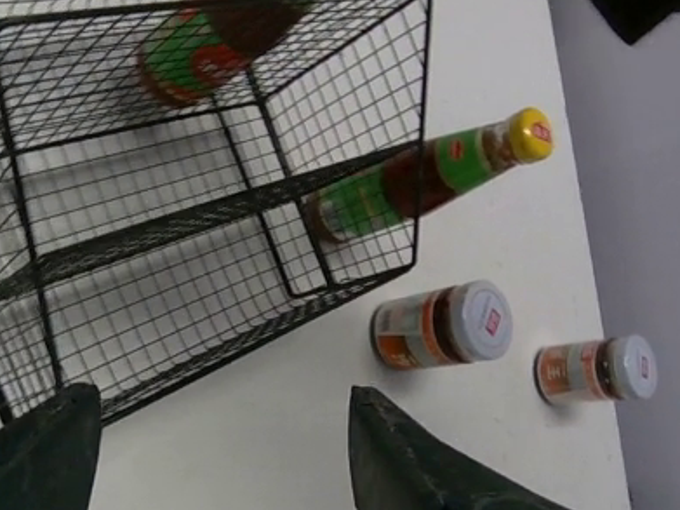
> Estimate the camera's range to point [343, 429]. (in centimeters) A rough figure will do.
53 centimeters
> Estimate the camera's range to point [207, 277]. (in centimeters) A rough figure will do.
47 centimeters
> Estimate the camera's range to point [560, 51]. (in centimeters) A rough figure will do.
99 centimeters
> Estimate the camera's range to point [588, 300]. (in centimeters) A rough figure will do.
84 centimeters
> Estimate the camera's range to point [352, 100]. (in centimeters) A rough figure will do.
63 centimeters
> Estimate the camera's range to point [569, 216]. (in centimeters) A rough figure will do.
85 centimeters
